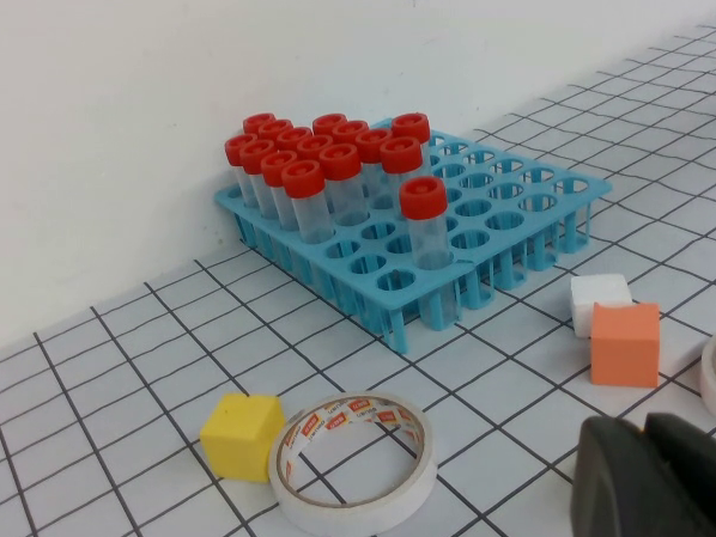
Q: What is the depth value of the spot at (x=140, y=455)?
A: 0.445 m
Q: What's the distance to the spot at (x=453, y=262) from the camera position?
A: 0.486 m
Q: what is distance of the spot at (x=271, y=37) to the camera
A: 0.621 m
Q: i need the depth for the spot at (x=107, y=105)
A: 0.562 m
